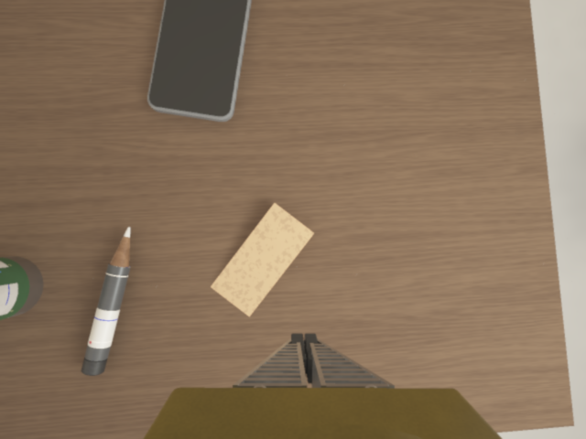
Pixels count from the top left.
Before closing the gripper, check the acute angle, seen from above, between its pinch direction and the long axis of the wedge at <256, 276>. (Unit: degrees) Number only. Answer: 53
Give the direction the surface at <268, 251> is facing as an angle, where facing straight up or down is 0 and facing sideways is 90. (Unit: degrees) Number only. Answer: 9
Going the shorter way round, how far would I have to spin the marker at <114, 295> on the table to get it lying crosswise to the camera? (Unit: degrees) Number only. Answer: 78
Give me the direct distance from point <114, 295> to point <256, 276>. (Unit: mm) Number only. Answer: 109
